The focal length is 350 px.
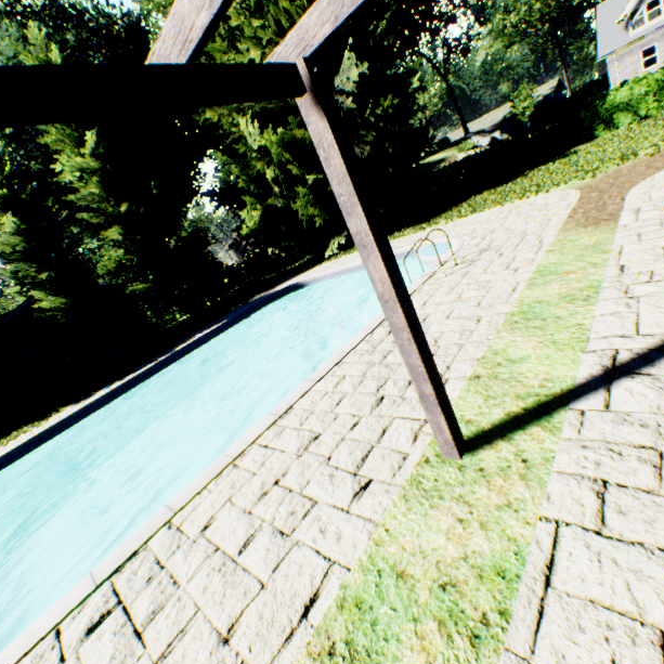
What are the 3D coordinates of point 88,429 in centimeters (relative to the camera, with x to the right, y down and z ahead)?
(-812, 324, 1157)

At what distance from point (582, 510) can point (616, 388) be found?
126 centimetres

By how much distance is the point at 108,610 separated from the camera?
3014 millimetres

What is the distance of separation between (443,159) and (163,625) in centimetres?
4236

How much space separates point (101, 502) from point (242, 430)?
4873 mm

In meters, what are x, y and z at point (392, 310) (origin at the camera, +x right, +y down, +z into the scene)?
(0.44, -0.16, 2.50)

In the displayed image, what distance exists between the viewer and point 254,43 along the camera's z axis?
53.1 feet

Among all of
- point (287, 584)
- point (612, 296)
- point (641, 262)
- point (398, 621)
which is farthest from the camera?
point (641, 262)

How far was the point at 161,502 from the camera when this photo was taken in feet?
29.7

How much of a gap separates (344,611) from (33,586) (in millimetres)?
10562

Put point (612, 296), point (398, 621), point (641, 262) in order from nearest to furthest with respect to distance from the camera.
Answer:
1. point (398, 621)
2. point (612, 296)
3. point (641, 262)

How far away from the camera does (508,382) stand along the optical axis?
11.5ft

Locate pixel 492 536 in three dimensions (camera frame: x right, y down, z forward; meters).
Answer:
(1.02, 1.30, 2.21)

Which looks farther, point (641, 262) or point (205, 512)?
point (641, 262)

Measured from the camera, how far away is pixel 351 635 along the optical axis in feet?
6.71

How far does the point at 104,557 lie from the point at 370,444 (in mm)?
8398

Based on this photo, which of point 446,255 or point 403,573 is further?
point 446,255

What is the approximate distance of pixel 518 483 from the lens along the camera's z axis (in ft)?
8.08

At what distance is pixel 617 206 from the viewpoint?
22.9ft

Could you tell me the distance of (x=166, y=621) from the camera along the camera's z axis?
8.76 feet

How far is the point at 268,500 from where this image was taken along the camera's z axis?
3.42m

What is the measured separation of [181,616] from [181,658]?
320mm

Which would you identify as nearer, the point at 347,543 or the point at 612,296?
the point at 347,543
